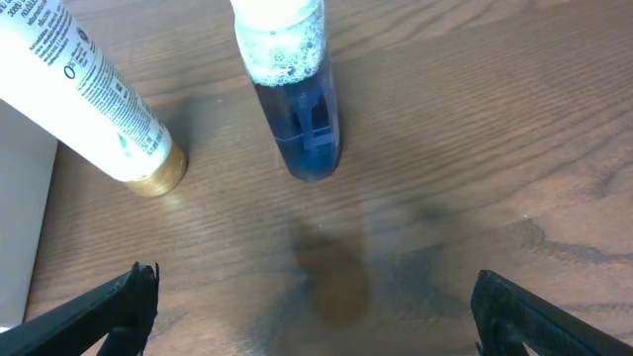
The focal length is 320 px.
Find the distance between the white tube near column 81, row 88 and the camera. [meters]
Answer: 0.161 meters.
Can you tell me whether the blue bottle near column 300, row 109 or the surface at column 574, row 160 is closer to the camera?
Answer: The blue bottle near column 300, row 109.
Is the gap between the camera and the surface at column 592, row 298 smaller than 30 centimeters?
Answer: Yes.
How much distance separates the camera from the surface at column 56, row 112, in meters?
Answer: 0.159 meters.
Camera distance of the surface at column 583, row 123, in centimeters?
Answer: 21.9 centimeters.
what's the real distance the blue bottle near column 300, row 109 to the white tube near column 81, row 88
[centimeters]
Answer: 11.2 centimeters.
